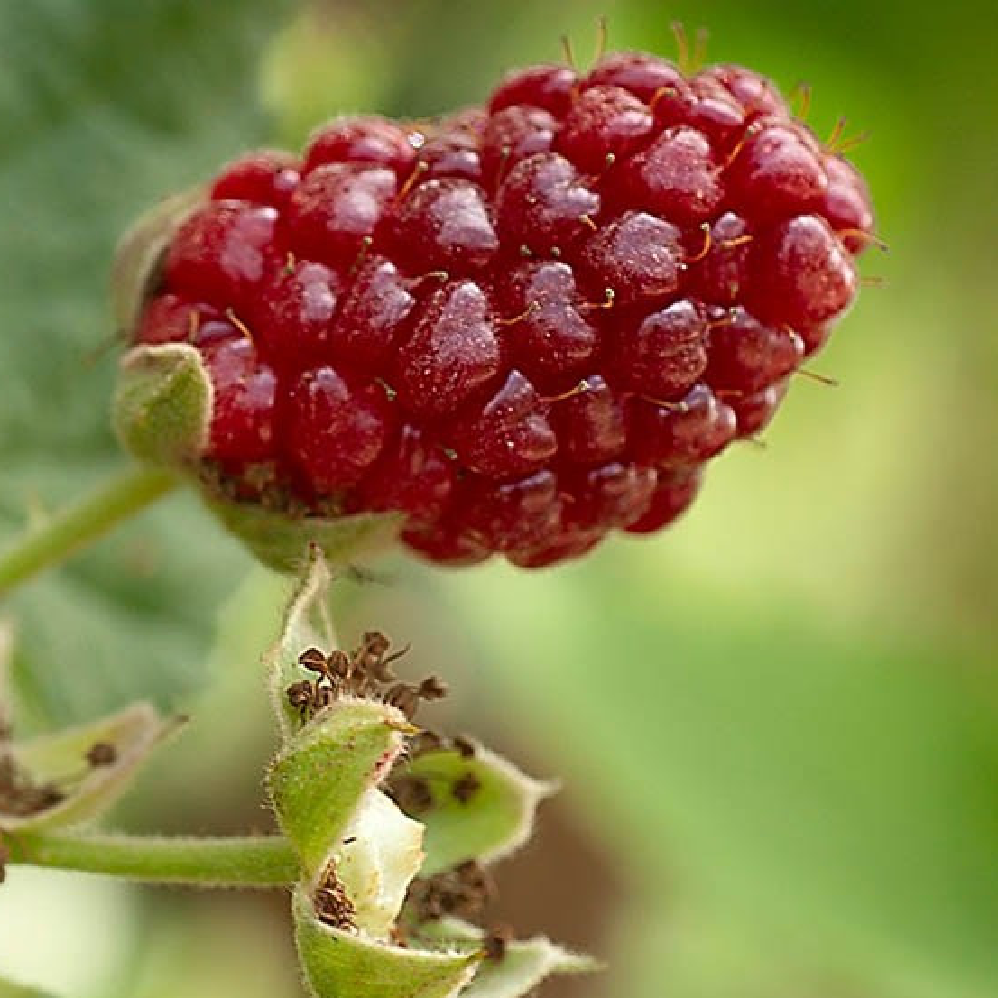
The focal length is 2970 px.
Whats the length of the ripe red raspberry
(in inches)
1
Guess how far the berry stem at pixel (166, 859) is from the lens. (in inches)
5
